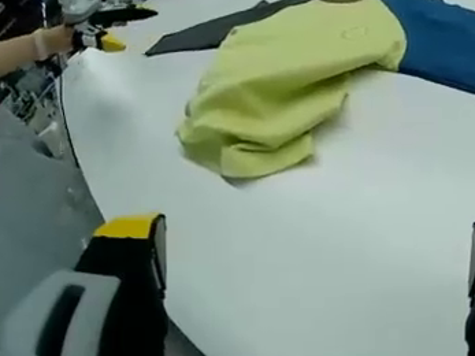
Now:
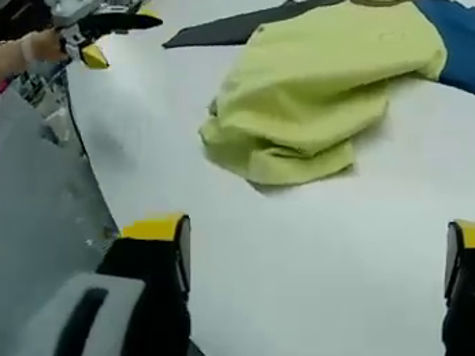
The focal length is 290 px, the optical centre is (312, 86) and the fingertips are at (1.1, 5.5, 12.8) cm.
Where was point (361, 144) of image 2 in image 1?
[321, 136]
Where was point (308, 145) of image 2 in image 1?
[270, 139]
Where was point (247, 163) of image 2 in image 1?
[219, 159]
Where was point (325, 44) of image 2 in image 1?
[291, 43]
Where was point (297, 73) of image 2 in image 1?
[263, 72]
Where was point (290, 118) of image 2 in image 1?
[255, 115]
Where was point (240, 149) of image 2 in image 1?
[213, 147]
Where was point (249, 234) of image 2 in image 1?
[222, 225]
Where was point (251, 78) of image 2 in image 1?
[220, 80]
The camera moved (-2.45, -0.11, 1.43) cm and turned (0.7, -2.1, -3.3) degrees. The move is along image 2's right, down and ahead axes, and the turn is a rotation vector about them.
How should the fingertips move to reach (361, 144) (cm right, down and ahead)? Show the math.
Same point in image 1: (321, 136)
Lens distortion: small
Corrected for the turn = (321, 136) rotated by (-0.7, 2.1, 3.3) degrees = (329, 140)
Disparity in x = 329 - 361 = -32 px
Pixels from centre = 329 - 312 = 17 px
Depth = (focal length × move right - pixels from centre × move ahead) / disparity = (290 × (-2.45) - 17 × 1.43) / (-32) = (-710.5 - 24.31) / (-32) = -734.81 / (-32) = 23.0 cm
Right of the camera = (x - centre x) × depth / focal length = (361 - 312) × 23.0 / 290 = 3.9 cm
Down from the camera = (y - centre y) × depth / focal length = (144 - 86) × 23.0 / 290 = 4.6 cm
Offset = (right, down, depth) - fingertips = (3.9, 4.6, 23.0) - (1.1, 5.5, 12.8) = (2.8, -0.9, 10.2) cm
Between the fingers? no
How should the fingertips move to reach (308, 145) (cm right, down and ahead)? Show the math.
Same point in image 1: (270, 139)
Lens distortion: small
Corrected for the turn = (270, 139) rotated by (-0.7, 2.1, 3.3) degrees = (278, 140)
Disparity in x = 278 - 308 = -30 px
Pixels from centre = 278 - 312 = -34 px
Depth = (focal length × move right - pixels from centre × move ahead) / disparity = (290 × (-2.45) - (-34) × 1.43) / (-30) = (-710.5 - (-48.62)) / (-30) = -661.88 / (-30) = 22.1 cm
Right of the camera = (x - centre x) × depth / focal length = (308 - 312) × 22.1 / 290 = -0.3 cm
Down from the camera = (y - centre y) × depth / focal length = (145 - 86) × 22.1 / 290 = 4.5 cm
Offset = (right, down, depth) - fingertips = (-0.3, 4.5, 22.1) - (1.1, 5.5, 12.8) = (-1.4, -1.0, 9.3) cm
Between the fingers? no
